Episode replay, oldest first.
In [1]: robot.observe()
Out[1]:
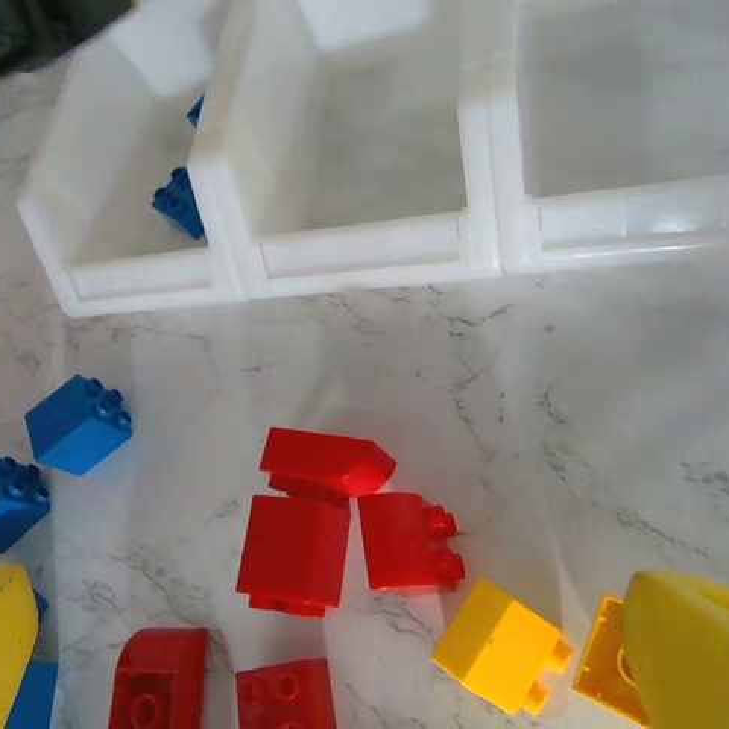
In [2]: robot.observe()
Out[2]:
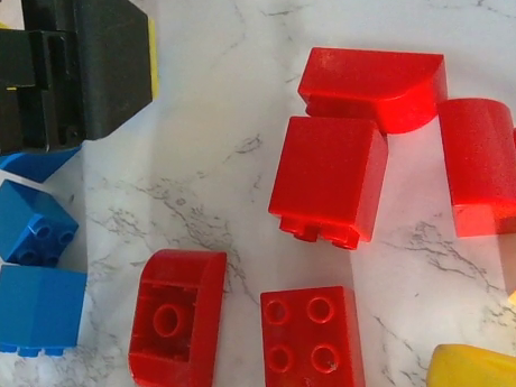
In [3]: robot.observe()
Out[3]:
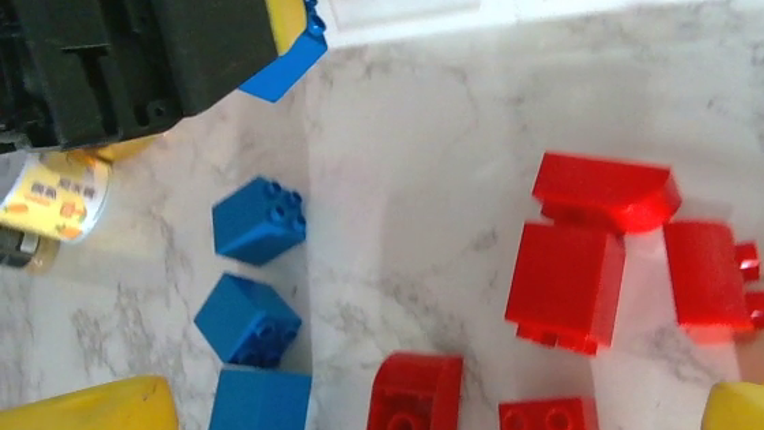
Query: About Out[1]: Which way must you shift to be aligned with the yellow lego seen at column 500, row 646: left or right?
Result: right
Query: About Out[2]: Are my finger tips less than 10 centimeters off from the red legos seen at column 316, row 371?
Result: yes
